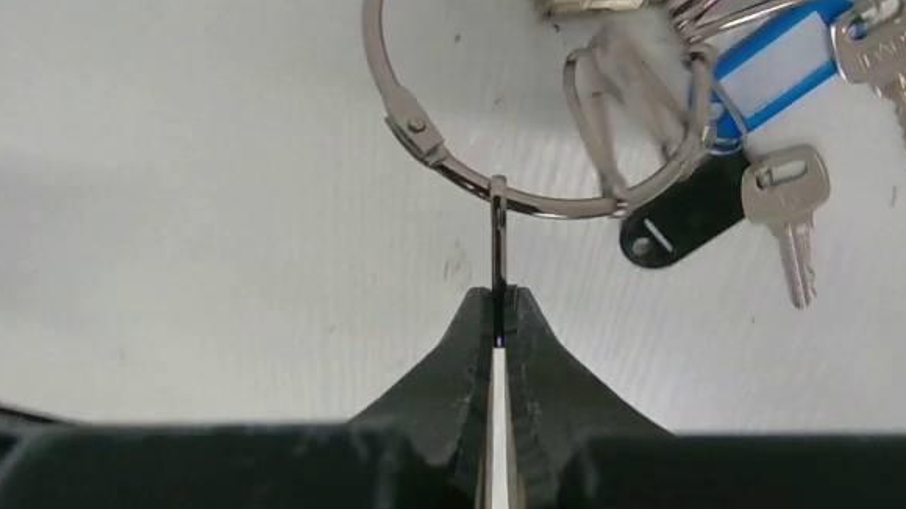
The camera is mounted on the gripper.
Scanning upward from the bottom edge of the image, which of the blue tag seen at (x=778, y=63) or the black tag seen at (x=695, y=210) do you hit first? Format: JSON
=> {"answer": "the black tag"}
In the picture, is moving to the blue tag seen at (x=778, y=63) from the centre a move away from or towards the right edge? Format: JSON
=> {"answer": "towards"}
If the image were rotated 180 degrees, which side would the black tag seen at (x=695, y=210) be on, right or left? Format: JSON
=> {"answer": "left"}
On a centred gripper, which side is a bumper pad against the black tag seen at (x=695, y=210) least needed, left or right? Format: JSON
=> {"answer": "left"}
